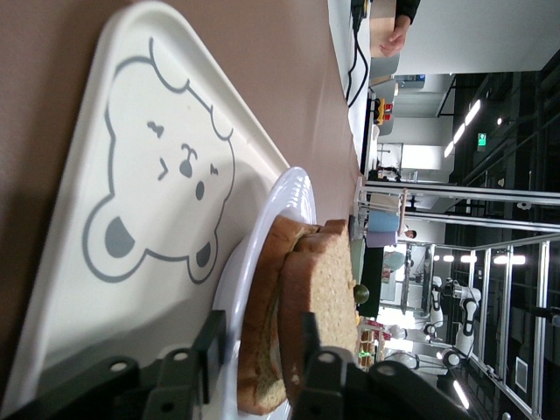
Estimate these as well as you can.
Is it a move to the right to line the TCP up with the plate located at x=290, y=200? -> Yes
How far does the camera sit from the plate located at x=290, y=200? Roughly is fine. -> 9in
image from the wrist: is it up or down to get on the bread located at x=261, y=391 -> Down
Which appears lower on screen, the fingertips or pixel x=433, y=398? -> Pixel x=433, y=398
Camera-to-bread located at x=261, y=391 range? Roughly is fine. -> 7in
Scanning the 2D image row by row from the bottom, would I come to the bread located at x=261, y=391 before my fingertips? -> Yes
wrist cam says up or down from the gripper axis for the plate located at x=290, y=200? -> Up
